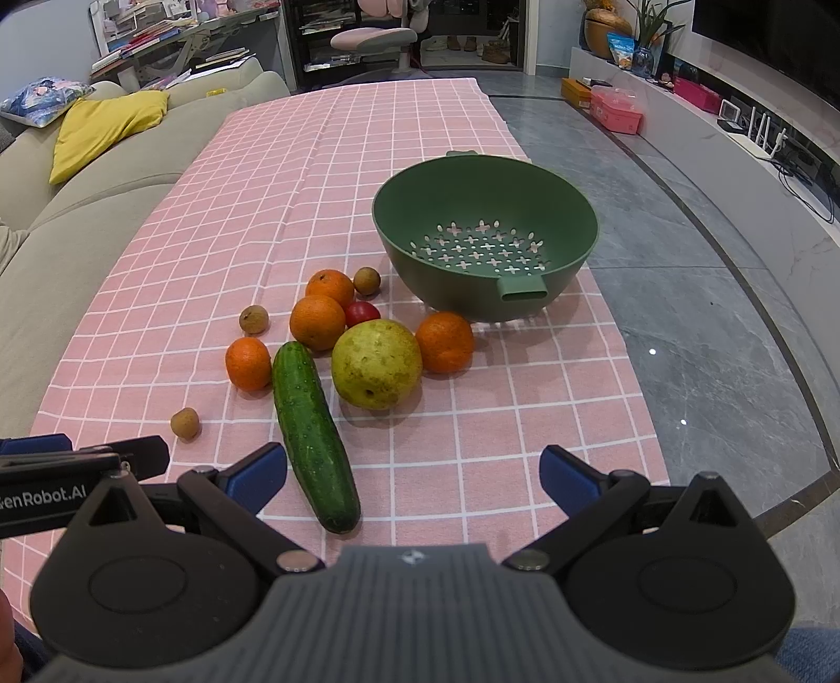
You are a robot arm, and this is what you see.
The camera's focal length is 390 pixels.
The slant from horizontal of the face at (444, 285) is 79°.
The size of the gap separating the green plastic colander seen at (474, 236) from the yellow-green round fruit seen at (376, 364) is 1.6 inches.
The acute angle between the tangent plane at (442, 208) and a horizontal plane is 73°.
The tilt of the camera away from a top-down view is 38°.
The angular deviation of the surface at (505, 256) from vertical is 89°.
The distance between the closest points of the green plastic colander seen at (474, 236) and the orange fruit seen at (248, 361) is 4.5 inches.
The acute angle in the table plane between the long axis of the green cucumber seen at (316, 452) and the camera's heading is 21°.
